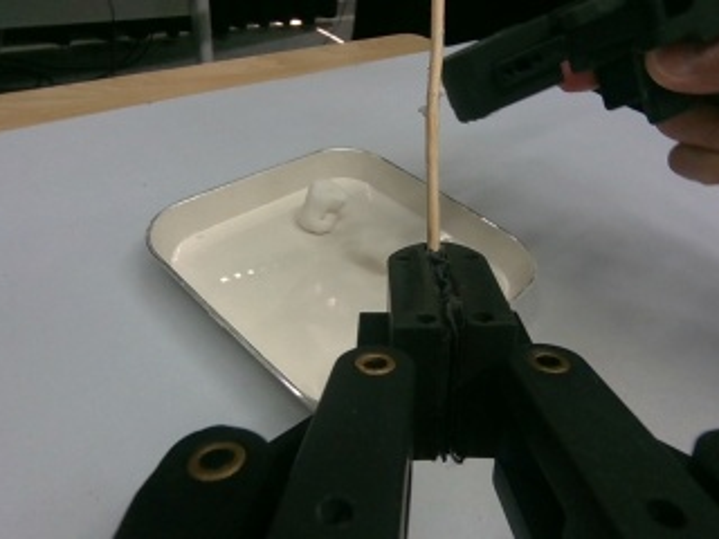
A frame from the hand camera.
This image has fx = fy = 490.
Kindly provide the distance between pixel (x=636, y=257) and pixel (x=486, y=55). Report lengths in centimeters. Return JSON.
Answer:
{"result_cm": 19}
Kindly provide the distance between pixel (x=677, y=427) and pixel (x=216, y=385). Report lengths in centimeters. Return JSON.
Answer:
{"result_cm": 20}
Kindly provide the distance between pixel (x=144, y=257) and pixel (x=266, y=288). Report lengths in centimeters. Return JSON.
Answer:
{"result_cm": 6}
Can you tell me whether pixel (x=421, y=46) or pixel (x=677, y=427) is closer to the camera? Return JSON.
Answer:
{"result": "pixel (x=677, y=427)"}
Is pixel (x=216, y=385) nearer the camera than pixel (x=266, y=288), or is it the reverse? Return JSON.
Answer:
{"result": "pixel (x=216, y=385)"}
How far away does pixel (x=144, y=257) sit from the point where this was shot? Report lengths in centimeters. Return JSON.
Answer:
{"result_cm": 24}
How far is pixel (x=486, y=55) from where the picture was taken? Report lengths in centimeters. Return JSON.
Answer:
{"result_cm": 17}
